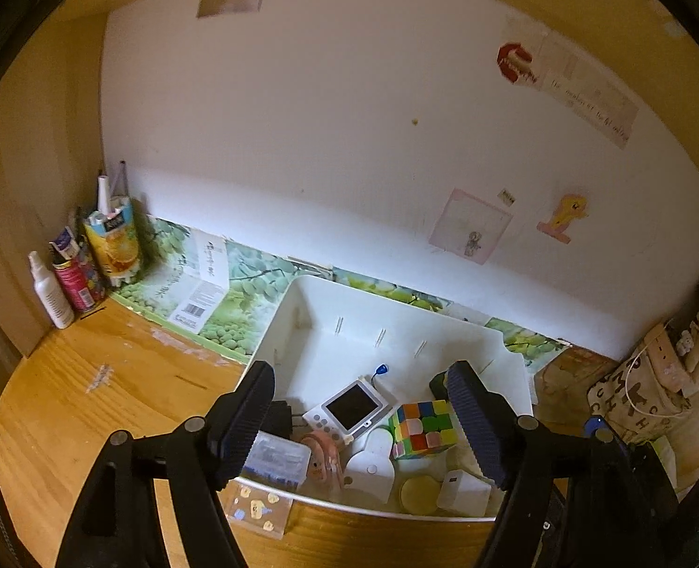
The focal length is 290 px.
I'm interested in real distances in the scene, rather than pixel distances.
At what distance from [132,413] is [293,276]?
28.0 centimetres

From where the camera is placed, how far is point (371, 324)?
0.377 meters

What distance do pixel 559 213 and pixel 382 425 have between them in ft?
1.022

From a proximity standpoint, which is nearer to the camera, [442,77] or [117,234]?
[442,77]

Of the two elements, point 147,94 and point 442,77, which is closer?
point 442,77

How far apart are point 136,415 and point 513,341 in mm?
510

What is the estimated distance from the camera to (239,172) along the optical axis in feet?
0.980

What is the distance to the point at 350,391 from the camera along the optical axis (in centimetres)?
31.3

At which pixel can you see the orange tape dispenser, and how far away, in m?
(325, 455), 0.242 m

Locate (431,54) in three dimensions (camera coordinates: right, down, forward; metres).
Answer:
(0.069, -0.201, 0.184)

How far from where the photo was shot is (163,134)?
10.95 inches

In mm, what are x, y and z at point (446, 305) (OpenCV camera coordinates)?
(123, 27, 351)

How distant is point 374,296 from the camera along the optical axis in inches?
13.73

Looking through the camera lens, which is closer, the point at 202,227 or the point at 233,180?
the point at 233,180

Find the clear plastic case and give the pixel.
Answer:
[278,459]

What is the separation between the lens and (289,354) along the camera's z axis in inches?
14.15

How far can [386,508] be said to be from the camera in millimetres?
231

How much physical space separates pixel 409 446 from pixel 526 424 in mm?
220

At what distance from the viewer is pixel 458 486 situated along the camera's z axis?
0.228 metres

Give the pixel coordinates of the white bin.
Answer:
(306, 305)
